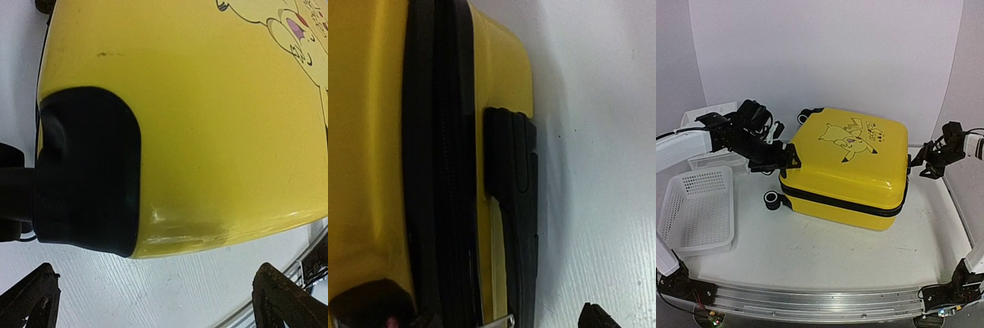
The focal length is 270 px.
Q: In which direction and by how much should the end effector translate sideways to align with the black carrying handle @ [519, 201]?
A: right: 0.5 centimetres
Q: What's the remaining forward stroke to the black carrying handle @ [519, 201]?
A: ~7.9 centimetres
